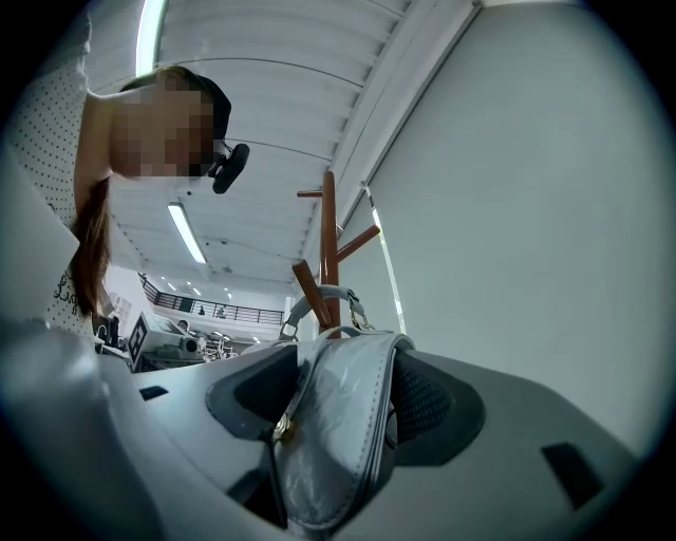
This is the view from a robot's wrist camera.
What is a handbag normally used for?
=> Carrying personal items.
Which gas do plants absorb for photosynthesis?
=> Carbon dioxide.
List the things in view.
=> A handbag, a wooden stand with pegs, a person with a headset, ceiling lights, a railing and a plain wall.
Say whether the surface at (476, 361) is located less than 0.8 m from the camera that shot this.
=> yes
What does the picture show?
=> A fisheye view shows a pale handbag between dark gripper pads, with a wooden stand behind it and a person wearing a headset leaning in on the left.
